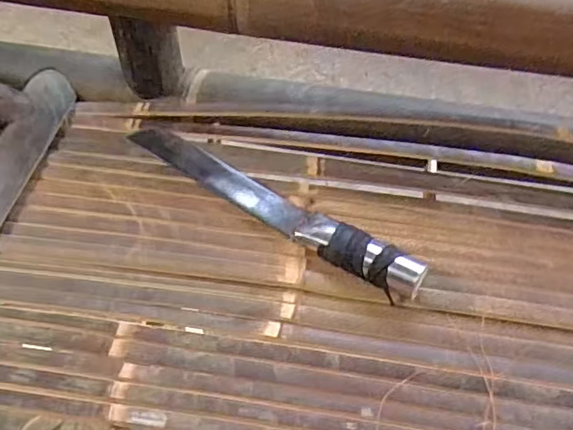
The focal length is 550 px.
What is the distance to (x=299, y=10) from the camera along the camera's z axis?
47.1cm

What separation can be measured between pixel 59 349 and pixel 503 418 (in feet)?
1.12

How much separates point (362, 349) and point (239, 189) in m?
0.18

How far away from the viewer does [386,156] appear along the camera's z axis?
0.56 metres

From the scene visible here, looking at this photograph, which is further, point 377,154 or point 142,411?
point 377,154

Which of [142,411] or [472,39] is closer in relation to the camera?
[142,411]

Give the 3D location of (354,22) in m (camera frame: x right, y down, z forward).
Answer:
(0.057, -0.163, 0.469)

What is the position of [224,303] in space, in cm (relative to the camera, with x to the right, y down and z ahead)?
(-5.1, 7.3, 45.3)

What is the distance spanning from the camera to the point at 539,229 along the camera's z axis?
1.663ft

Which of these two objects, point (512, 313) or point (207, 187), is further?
point (207, 187)

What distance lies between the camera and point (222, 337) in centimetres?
43.8

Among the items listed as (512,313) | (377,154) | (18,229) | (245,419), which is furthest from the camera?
(377,154)

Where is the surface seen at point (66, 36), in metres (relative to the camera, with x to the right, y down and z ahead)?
(-0.488, -0.394, 1.220)

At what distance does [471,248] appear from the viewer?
0.49 meters

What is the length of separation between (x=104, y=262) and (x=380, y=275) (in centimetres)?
23.5

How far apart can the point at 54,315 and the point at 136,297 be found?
0.07m

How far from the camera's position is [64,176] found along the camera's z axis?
53.8 cm

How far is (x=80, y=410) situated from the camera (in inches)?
16.02

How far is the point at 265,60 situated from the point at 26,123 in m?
0.69

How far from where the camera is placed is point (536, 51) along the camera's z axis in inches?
17.98

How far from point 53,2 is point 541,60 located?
0.44 meters

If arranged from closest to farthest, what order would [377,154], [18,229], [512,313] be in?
[512,313] → [18,229] → [377,154]

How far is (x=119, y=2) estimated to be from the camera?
493mm
